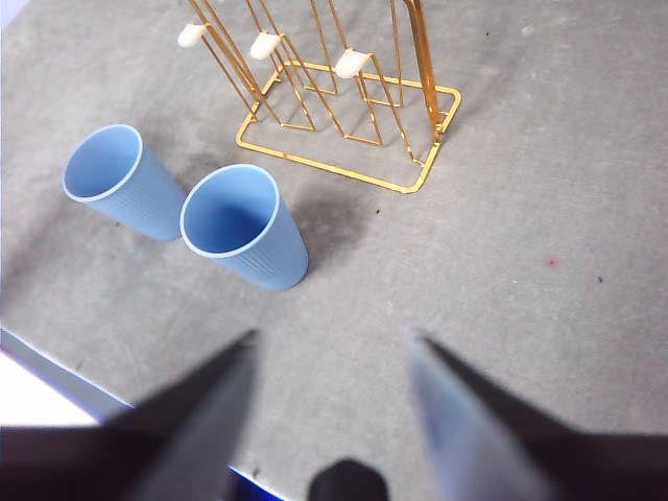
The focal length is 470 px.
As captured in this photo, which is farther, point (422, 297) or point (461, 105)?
point (461, 105)

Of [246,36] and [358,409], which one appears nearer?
[358,409]

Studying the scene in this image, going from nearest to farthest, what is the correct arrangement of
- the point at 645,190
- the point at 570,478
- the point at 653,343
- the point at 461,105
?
the point at 570,478 → the point at 653,343 → the point at 645,190 → the point at 461,105

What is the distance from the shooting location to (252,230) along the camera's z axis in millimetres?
434

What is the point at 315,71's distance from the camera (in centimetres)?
55.2

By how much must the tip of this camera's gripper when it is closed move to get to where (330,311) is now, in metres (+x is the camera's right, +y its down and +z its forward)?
(-0.011, 0.030, 0.286)

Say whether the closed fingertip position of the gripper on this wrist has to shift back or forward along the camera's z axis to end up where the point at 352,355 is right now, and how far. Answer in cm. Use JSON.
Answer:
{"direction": "forward", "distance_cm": 26.4}

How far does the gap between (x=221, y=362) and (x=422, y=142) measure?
1.319 feet

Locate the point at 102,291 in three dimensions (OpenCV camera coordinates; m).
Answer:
(-0.251, 0.045, 0.495)

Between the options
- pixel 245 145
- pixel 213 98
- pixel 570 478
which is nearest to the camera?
pixel 570 478

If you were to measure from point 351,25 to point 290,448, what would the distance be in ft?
1.552

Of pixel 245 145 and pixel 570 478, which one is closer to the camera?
pixel 570 478

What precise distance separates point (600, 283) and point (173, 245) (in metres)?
0.402

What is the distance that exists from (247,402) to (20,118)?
0.726m

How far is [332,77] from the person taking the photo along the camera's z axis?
0.517 m

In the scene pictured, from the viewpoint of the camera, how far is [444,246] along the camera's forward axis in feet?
1.367

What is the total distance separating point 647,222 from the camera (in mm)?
380

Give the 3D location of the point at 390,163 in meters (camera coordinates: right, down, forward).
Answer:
(0.048, -0.086, 0.469)

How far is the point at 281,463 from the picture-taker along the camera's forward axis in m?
0.376

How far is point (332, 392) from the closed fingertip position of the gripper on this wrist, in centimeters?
27.2

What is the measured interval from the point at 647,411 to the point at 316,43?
0.500 meters

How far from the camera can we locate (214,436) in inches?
3.61

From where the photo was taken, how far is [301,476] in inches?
14.50

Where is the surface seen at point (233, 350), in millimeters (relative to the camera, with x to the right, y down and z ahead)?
(-26, 24, 113)

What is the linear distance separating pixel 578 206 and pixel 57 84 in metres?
0.691

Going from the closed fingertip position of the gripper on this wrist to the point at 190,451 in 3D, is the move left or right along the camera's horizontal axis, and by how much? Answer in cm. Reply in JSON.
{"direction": "left", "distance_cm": 2.6}

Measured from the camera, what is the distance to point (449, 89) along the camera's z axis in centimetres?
48.6
